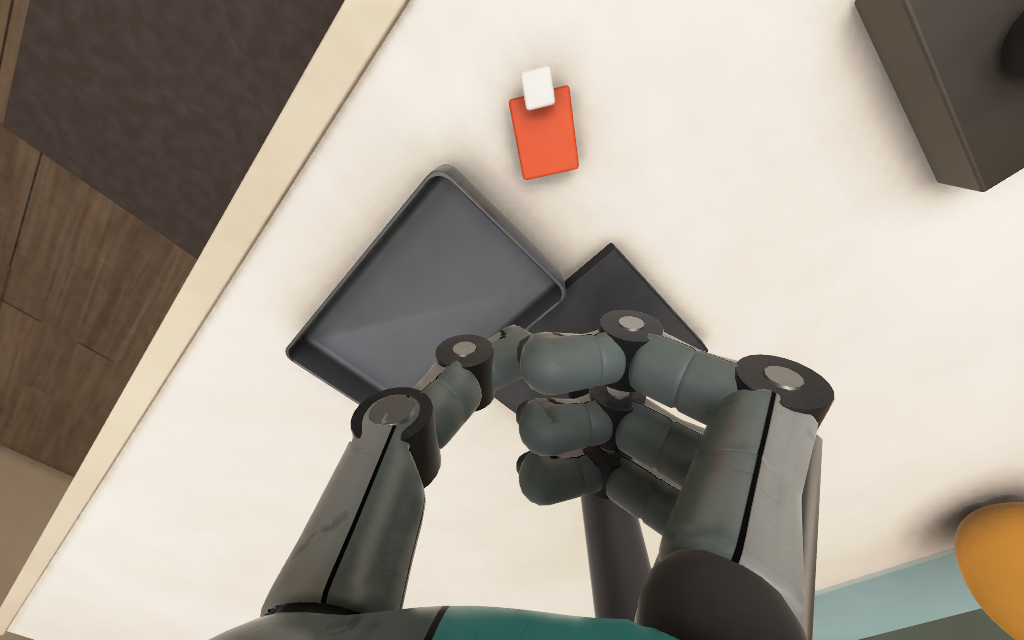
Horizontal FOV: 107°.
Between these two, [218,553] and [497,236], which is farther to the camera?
[218,553]

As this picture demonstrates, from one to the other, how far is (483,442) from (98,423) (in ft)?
8.100

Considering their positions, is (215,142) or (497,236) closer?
(497,236)

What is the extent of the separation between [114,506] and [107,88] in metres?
1.274

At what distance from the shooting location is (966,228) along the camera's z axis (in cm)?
25.6

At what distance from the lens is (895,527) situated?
42.2 cm

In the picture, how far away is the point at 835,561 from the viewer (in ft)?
1.512

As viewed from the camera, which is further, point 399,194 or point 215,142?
point 215,142

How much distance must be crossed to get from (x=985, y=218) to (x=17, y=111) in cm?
206.8

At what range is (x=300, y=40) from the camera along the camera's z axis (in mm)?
1007

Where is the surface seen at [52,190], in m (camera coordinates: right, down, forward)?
(-1.523, -0.429, 1.253)

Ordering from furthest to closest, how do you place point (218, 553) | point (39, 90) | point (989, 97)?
point (39, 90) → point (218, 553) → point (989, 97)

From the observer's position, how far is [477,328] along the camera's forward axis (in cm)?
31.1

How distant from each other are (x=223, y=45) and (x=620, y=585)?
4.807 ft

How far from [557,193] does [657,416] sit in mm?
202

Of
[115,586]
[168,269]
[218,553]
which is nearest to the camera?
[218,553]

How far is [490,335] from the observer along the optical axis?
0.313m

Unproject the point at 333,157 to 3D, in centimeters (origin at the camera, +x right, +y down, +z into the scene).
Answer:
(-11.9, -10.8, 25.1)

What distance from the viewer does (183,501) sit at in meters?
0.460

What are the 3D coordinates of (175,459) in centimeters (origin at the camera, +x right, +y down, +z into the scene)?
(-37.4, 15.5, 42.0)

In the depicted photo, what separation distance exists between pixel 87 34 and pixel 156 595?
1.407 metres

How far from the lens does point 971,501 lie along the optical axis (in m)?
0.394

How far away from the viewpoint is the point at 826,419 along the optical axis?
347 mm
